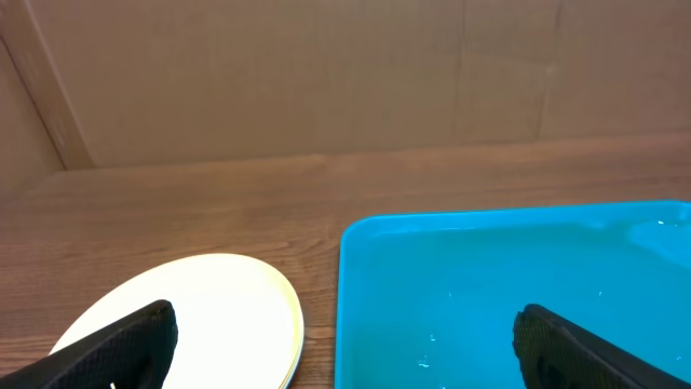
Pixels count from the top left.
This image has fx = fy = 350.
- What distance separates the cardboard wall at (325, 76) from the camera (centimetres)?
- 57.0 centimetres.
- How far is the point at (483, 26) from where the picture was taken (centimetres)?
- 53.2 centimetres.
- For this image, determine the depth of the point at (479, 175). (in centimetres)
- 50.9 centimetres.
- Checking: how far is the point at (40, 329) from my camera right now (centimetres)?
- 31.7 centimetres.
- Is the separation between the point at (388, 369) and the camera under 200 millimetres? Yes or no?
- No.
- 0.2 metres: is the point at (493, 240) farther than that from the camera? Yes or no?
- Yes.
